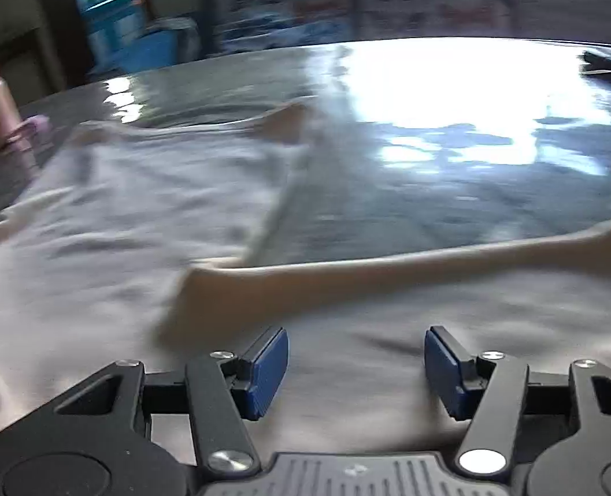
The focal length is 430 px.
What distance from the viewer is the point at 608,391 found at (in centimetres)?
6.8

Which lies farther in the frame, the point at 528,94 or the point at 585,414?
the point at 528,94

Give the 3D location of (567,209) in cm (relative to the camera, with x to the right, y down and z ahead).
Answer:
(15.3, -2.2, 21.8)

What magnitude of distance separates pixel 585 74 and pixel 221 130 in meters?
0.38

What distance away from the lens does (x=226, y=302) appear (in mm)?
200

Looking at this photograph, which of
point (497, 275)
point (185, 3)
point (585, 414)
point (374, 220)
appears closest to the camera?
point (585, 414)

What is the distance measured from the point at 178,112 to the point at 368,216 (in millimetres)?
292

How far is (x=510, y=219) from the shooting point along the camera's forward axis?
0.22 metres

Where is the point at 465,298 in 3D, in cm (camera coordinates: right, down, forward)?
(7.4, 2.4, 18.9)

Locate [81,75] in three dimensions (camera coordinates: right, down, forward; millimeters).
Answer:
(-1576, -1153, 2499)

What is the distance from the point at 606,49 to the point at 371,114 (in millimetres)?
328

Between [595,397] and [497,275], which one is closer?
[595,397]

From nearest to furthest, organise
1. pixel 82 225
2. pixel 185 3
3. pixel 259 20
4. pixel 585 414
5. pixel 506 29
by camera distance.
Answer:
pixel 585 414
pixel 82 225
pixel 506 29
pixel 259 20
pixel 185 3

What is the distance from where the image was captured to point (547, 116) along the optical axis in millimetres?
301

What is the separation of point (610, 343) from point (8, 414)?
0.29m

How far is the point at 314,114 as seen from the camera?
369 mm

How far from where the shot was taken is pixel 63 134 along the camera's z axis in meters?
0.49

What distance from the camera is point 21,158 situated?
471mm

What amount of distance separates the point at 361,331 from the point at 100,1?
14.062ft

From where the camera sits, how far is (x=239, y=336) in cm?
19.5

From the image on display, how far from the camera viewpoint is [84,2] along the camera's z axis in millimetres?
3041

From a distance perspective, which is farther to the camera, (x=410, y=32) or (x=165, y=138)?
(x=410, y=32)

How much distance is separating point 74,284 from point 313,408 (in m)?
0.18
